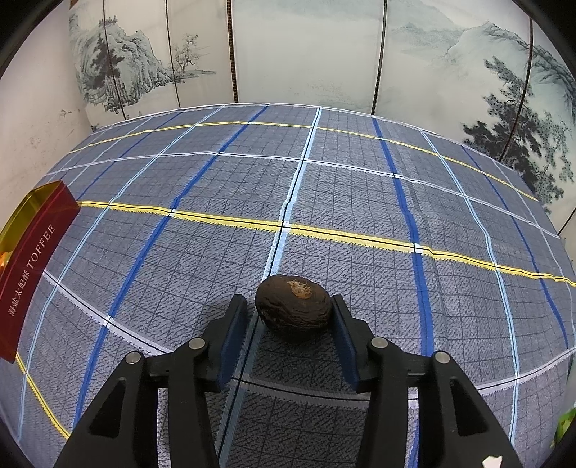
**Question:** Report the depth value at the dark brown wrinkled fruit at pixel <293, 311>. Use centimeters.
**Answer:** 9.9 cm

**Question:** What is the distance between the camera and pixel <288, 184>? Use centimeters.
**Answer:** 20.3 cm

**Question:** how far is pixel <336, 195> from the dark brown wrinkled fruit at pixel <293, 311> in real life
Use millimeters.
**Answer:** 128 mm

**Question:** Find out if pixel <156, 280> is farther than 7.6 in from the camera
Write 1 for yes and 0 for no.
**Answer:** 0

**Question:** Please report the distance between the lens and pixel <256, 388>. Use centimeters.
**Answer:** 9.7 cm

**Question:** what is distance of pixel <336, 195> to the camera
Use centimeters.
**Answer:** 19.3 cm

